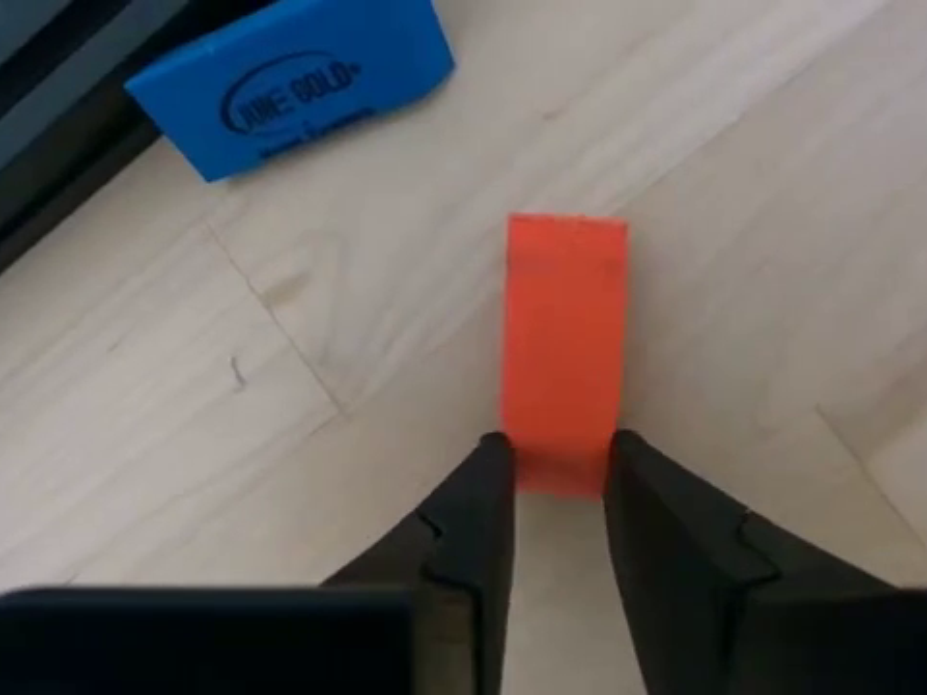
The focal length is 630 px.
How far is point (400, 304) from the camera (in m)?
0.100
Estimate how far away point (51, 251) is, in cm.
10.4
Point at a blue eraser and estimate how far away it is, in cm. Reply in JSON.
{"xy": [290, 87], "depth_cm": 9.7}
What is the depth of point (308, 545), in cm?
10.2
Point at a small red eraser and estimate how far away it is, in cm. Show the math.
Position in the image: (564, 348)
Opposite edges: (555, 494), (569, 217)
Apparent size = sqrt((569 - 555)^2 + (494 - 217)^2) = 277 px
Actual size ≈ 4.2 cm
Depth = focal length * actual size / apparent size = 630 * 4.2 / 277 = 9.6 cm
